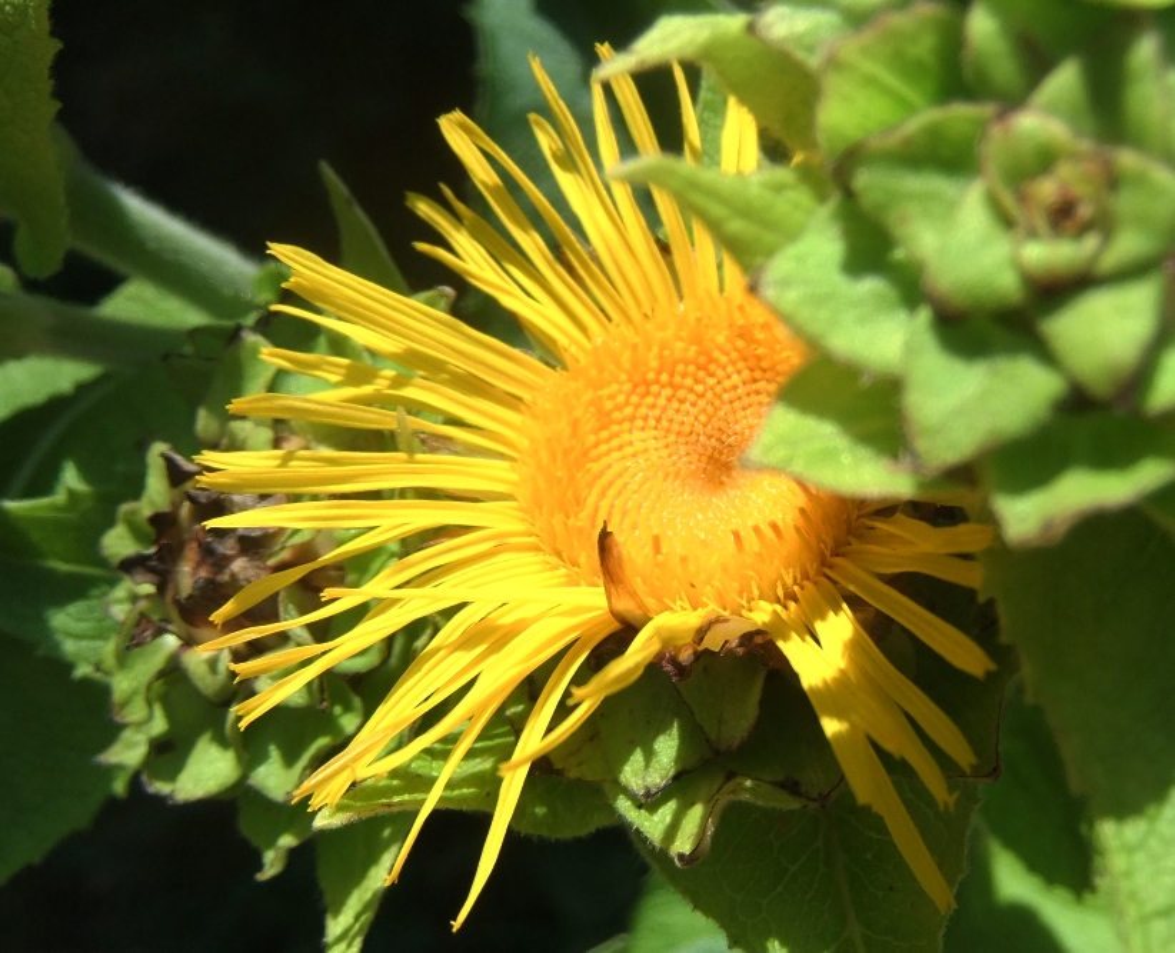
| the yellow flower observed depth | 19.9 cm |
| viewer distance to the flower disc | 20.1 cm |
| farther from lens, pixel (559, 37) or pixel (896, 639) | pixel (559, 37) |
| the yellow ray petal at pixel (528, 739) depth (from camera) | 18.0 cm |
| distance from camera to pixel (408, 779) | 18.7 cm |
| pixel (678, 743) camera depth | 17.7 cm |
